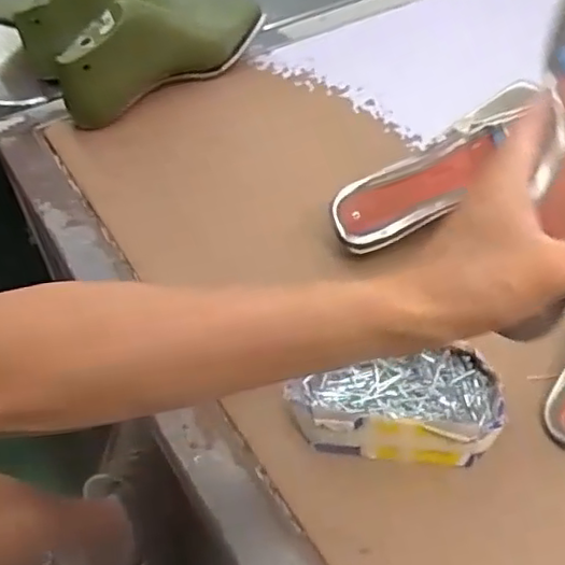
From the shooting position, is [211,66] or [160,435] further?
[211,66]

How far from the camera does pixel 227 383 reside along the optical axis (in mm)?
336

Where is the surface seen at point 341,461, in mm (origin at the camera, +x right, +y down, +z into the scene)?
(37, 110, 417)

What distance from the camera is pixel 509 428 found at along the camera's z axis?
426mm

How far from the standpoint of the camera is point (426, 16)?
85.7cm

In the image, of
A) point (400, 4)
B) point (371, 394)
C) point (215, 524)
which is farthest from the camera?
point (400, 4)

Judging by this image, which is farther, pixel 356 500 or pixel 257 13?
pixel 257 13

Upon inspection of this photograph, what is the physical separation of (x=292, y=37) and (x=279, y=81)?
0.10 m

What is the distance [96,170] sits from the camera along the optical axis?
67.9 centimetres

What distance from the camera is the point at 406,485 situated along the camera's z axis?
403mm

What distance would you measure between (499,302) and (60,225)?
38.9 centimetres

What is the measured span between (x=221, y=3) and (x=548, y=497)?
60.0 centimetres

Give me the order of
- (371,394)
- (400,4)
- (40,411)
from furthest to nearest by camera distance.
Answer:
(400,4) > (371,394) > (40,411)

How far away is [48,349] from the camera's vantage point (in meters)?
0.31

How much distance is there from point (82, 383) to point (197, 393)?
5.5cm

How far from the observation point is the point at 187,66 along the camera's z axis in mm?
700

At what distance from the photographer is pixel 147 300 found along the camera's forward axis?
0.32 meters

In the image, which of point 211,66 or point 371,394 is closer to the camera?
point 371,394

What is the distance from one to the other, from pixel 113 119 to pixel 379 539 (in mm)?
485

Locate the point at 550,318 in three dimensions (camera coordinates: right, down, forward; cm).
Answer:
(13.3, 1.8, 33.3)

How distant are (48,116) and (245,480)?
44.8cm

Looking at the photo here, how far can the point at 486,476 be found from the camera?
407 millimetres

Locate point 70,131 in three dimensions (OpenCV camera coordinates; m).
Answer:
(-0.207, -0.147, 0.664)
